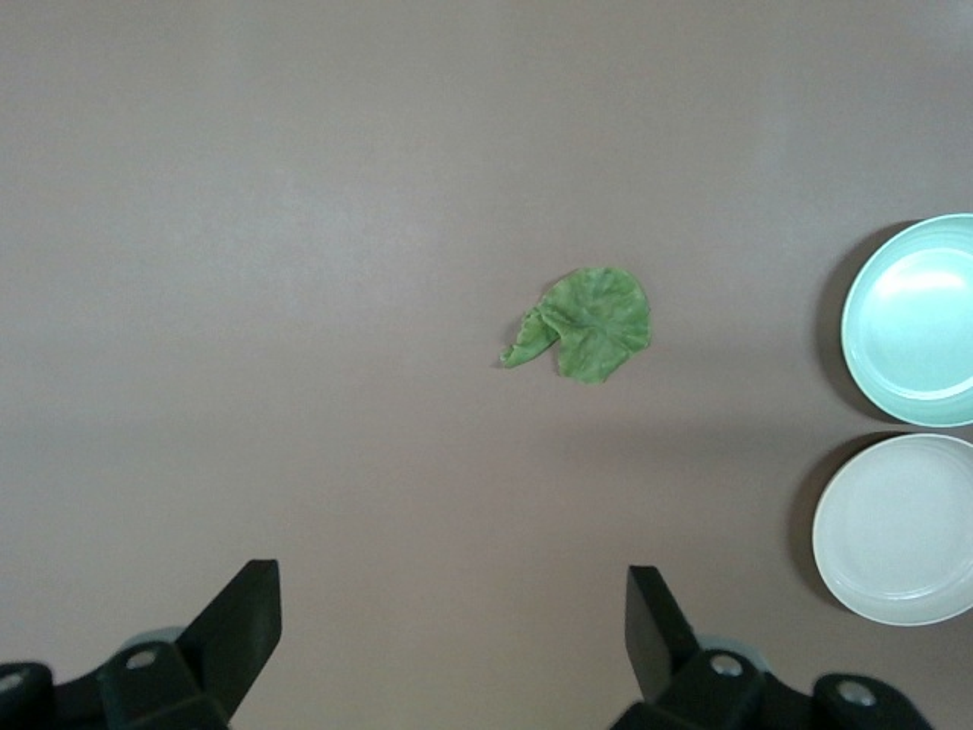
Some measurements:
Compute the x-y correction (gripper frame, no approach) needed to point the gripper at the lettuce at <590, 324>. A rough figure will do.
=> 11 centimeters right / 7 centimeters up
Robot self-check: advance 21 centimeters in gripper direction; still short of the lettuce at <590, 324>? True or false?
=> True
